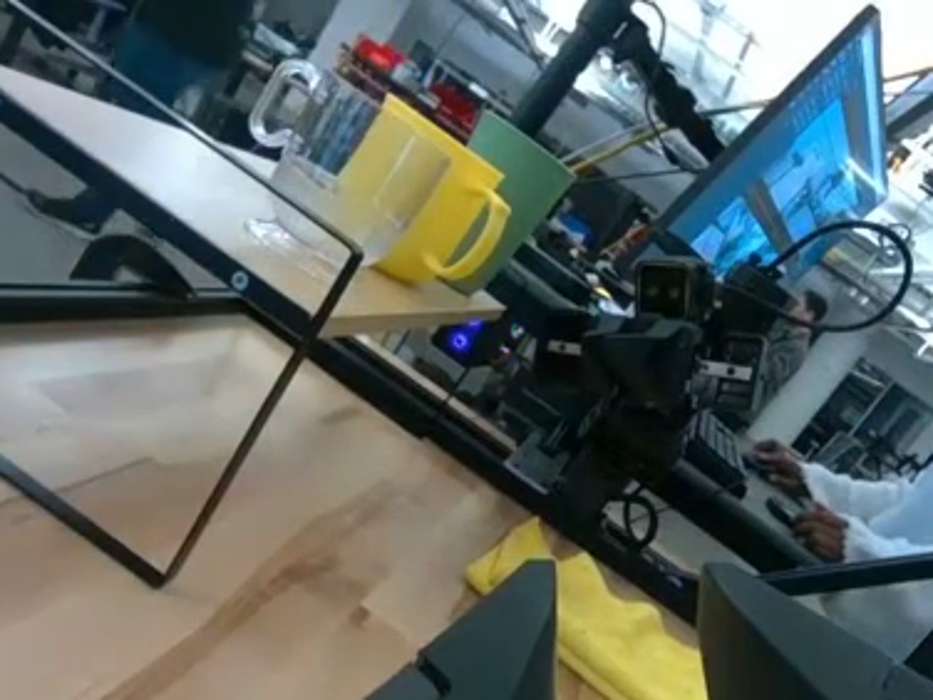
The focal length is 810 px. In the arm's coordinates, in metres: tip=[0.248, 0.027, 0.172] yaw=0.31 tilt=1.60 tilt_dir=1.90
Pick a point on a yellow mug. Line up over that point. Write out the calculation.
Yellow mug: pixel (465, 197)
Where the gripper would land: below the picture
Offset right in the picture ~ -0.087 m
Offset up in the picture ~ 0.418 m
Picture right, in the arm's axes = (cos(yaw), sin(yaw)) = (cos(0.31), sin(0.31)) = (0.952, 0.305)
Picture up, in the arm's axes = (-sin(yaw), cos(yaw)) = (-0.305, 0.952)
Move = offset right * picture right + offset up * picture up = -0.087 * (0.952, 0.305) + 0.418 * (-0.305, 0.952) = (-0.210, 0.371) m
Goal = tip + move = (0.248, 0.027) + (-0.210, 0.371) = (0.038, 0.398) m
Distance to move = sqrt((-0.210)**2 + 0.371**2) = 0.426 m
Lined up before moving (within 0.02 m)? 0.426 >= 0.02, so no
